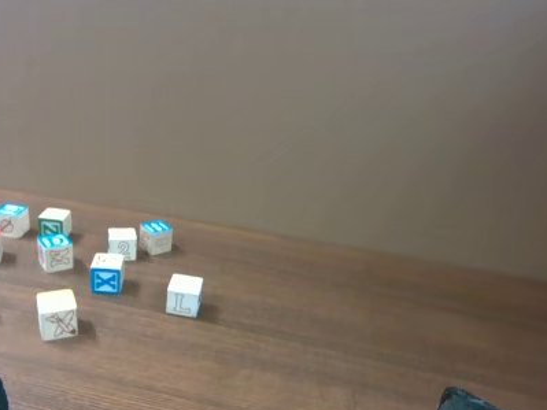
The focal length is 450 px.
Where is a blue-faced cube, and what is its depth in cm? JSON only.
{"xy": [106, 268], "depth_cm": 44.1}
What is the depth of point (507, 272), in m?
0.608
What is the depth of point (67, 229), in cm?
53.8
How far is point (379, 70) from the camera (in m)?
0.528
